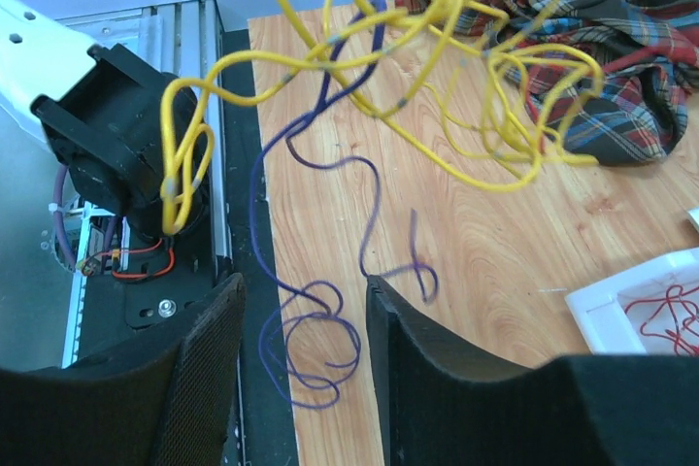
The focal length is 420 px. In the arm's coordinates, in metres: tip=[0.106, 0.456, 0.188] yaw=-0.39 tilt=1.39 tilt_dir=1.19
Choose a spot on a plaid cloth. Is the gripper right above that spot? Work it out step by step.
Plaid cloth: at (628, 126)
Where the gripper would land: (323, 378)
Error right in the image ~ 0.265 m
Error up in the image ~ 0.202 m
Image right, in the arm's axes = (cos(yaw), sin(yaw)) = (cos(-0.39), sin(-0.39)) = (0.925, -0.380)
Image up, in the arm's axes = (-sin(yaw), cos(yaw)) = (0.380, 0.925)
Move = error right * image right + error up * image up = 0.265 * (0.925, -0.380) + 0.202 * (0.380, 0.925) = (0.322, 0.086) m
Goal = tip + move = (0.106, 0.456) + (0.322, 0.086) = (0.428, 0.542) m
Length of the move = sqrt(0.322**2 + 0.086**2) = 0.333 m
Lined up (within 0.02 m)? 0.333 >= 0.02, so no
